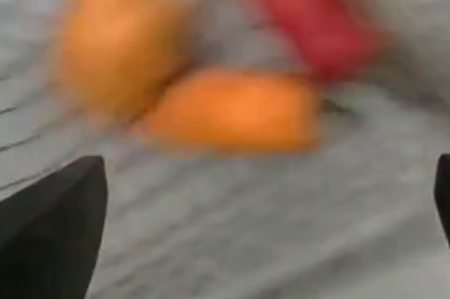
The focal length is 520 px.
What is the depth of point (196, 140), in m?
0.266
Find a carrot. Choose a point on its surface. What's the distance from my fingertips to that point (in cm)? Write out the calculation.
Where the fingertips would meet: at (274, 182), depth ≈ 10.9 cm
Carrot: at (233, 110), depth ≈ 25.5 cm
Forward = object depth - fingertip depth = 25.5 - 10.9 = 14.6 cm
Right of the fingertips ≈ -0.5 cm
Down from the fingertips ≈ -1.0 cm
Distance = sqrt(forward^2 + right^2 + down^2) = sqrt(14.6^2 + (-0.5)^2 + (-1.0)^2) = 14.6 cm
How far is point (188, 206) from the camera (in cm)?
33.2
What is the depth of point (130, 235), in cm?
35.5
